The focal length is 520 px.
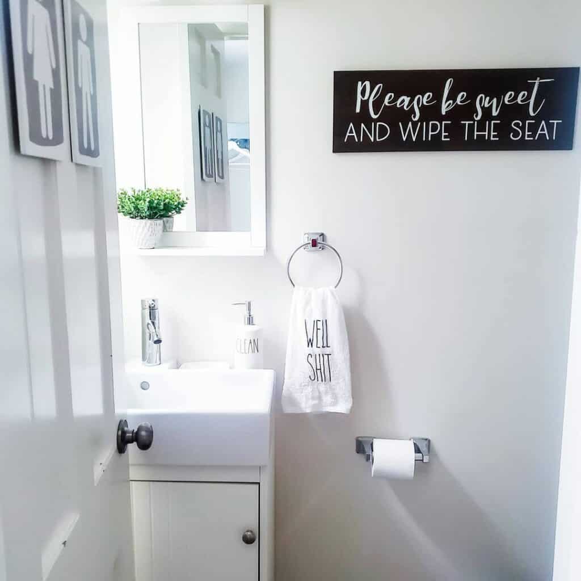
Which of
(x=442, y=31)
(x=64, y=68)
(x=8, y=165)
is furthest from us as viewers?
(x=442, y=31)

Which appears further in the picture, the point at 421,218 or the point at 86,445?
the point at 421,218

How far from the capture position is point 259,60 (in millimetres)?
1509

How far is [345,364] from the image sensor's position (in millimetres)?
1588

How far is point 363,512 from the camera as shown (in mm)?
1755

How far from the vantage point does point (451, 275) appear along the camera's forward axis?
5.30 feet

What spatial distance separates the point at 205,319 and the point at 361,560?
982 mm

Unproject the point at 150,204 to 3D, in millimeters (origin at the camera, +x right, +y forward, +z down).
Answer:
(-408, 1523, -251)

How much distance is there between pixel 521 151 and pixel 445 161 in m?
0.22

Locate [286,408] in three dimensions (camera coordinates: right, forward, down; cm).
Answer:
(-1, 161, 36)

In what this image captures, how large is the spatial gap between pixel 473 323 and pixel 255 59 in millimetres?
1035

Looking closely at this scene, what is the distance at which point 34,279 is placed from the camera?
63 cm

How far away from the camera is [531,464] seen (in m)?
1.71

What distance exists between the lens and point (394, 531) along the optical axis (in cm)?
176

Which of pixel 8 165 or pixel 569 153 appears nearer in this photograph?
pixel 8 165

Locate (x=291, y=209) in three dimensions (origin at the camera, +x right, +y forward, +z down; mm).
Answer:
(3, 1601, -248)

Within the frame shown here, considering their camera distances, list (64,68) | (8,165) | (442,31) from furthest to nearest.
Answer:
(442,31)
(64,68)
(8,165)

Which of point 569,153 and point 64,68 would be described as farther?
point 569,153

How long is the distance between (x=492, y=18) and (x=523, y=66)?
0.53 ft

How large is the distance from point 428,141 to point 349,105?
0.26 metres

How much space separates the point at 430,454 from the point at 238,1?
1.51m

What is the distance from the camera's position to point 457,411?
5.54 ft

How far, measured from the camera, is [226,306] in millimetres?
1671
